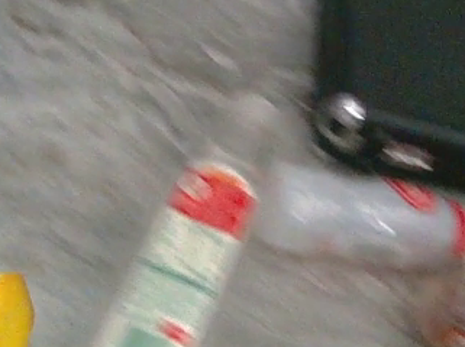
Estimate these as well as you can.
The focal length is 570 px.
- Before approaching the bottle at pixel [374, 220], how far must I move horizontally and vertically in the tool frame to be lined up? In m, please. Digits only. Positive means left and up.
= -0.050, -0.160
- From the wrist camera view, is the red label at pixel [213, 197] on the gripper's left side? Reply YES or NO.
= YES
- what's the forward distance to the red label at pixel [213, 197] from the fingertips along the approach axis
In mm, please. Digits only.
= 191
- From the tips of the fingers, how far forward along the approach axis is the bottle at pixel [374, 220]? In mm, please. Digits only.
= 224
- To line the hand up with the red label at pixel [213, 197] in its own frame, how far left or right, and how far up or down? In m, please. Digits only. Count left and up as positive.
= 0.046, -0.119
